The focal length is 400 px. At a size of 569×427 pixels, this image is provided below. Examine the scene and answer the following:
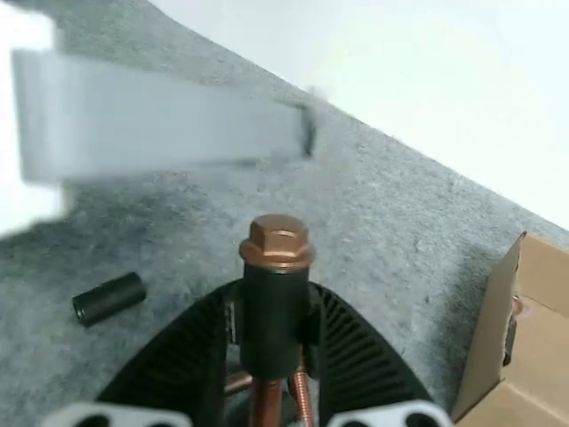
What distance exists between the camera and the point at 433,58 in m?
0.434

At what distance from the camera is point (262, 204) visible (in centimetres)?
33.7

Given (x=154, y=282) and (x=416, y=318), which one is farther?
(x=416, y=318)

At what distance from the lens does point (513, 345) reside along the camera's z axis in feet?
0.870

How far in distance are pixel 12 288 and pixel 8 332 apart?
29mm

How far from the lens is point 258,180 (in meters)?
0.362

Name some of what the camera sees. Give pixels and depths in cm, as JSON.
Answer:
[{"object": "spare sleeve", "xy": [108, 299], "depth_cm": 22.0}, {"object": "black sleeve", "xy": [271, 334], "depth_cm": 11.8}, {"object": "copper bolt", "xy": [278, 243], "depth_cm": 11.2}]

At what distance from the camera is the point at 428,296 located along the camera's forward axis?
29.9 centimetres

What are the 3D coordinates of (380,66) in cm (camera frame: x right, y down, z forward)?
(10.0, -17.3, 47.0)

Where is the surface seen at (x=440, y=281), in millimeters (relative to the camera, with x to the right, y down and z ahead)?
(114, 53, 315)

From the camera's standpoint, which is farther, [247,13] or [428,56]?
[247,13]

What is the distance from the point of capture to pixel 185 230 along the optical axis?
29.1 centimetres

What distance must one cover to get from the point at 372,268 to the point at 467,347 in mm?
83

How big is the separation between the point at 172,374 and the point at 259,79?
1.653 ft

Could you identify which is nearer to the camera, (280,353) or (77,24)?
(280,353)

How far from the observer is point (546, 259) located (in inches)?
11.84

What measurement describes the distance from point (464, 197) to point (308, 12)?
28.9 centimetres

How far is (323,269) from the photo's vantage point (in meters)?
0.295
